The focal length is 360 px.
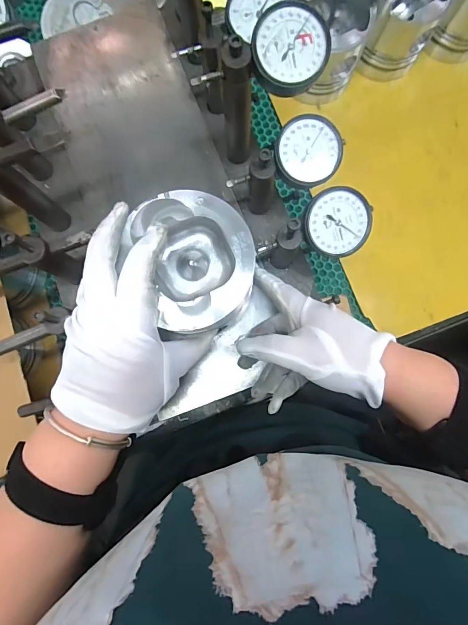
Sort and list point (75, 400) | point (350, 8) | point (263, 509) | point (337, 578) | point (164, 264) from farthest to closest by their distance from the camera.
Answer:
point (350, 8), point (164, 264), point (75, 400), point (263, 509), point (337, 578)

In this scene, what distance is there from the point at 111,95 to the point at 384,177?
0.367m

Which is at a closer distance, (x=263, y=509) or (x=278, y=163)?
(x=263, y=509)

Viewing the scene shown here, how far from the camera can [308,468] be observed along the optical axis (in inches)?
7.46

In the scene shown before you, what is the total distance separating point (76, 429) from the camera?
24.4cm

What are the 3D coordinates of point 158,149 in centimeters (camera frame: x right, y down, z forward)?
(-8.0, -17.2, 38.7)

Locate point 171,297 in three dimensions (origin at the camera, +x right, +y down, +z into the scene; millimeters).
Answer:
(-46, -11, 268)

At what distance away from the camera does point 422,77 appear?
55.9 cm

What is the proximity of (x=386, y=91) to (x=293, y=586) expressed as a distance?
0.630m

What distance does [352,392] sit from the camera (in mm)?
273

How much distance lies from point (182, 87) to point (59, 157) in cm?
15.0

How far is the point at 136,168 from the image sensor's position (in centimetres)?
38.5

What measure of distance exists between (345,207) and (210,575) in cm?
26.4

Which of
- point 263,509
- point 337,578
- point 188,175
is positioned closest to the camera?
point 337,578

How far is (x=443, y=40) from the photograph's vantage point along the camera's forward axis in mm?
539

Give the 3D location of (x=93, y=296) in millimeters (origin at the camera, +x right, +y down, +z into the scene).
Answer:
(-95, -11, 245)

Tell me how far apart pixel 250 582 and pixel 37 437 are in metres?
0.188

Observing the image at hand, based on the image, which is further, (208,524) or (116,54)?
(116,54)

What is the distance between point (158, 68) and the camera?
1.290ft

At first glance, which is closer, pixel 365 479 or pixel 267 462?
pixel 365 479

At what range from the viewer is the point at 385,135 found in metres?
0.530

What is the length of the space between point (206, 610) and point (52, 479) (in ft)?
0.496

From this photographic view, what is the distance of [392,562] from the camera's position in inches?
5.08
